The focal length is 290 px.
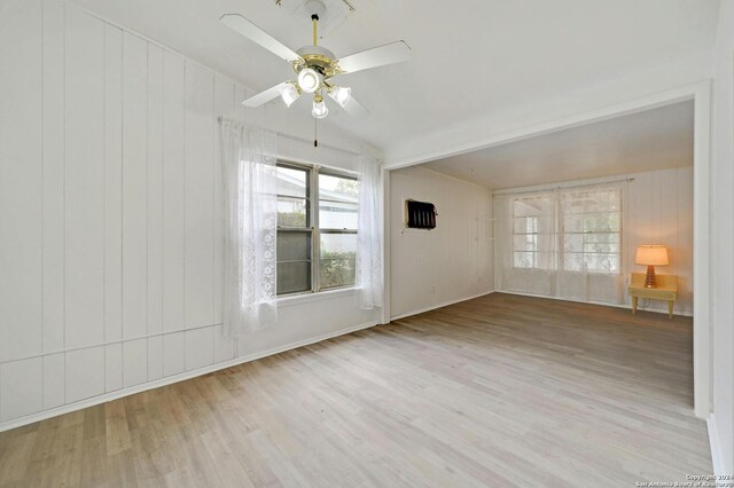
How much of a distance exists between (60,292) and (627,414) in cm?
427

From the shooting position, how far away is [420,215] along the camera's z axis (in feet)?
16.6

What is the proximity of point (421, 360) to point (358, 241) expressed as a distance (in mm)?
1731

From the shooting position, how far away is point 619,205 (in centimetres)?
542

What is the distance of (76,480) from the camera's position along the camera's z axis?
1.55 metres

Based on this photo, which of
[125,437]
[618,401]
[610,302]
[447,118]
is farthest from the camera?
[610,302]

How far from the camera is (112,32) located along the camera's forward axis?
2.38 metres

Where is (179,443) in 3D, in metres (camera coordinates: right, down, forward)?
(-1.18, 1.26, 1.83)

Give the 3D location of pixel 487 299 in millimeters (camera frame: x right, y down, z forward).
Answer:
(2605, 1197, 6234)

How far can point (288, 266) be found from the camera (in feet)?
11.7

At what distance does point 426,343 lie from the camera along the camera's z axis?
11.8 feet

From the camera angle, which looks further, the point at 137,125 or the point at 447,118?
the point at 447,118

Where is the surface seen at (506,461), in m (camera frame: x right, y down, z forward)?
(0.80, 1.25, 1.67)

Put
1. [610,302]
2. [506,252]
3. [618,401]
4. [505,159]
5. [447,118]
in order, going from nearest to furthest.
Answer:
[618,401] < [447,118] < [505,159] < [610,302] < [506,252]

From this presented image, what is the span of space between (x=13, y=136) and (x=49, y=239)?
73 cm

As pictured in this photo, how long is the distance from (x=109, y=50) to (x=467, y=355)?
4335 mm

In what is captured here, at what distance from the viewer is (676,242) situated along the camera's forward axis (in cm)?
486

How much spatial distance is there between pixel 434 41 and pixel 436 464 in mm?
2941

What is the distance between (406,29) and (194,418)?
3.29 meters

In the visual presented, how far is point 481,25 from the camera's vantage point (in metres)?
2.11

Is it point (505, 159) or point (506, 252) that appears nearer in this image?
point (505, 159)

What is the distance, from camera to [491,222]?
7.14 metres

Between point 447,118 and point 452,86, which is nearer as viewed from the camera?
point 452,86
